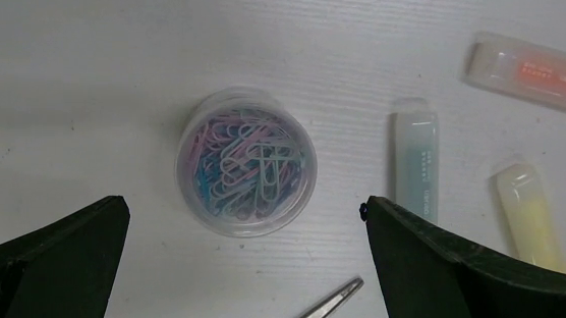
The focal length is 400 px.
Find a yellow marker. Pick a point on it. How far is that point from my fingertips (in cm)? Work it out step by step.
Where the fingertips would meet: pixel (245, 204), depth ≈ 14.9 cm
Yellow marker: pixel (524, 201), depth ≈ 23.5 cm
Forward = object depth − fingertip depth = 23.5 − 14.9 = 8.6 cm
Right of the fingertips ≈ 16.3 cm
Down from the fingertips ≈ 0.8 cm
Distance = √(forward² + right² + down²) = √(8.6² + 16.3² + 0.8²) = 18.4 cm
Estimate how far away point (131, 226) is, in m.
0.22
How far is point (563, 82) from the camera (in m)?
0.21
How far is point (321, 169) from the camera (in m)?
0.22
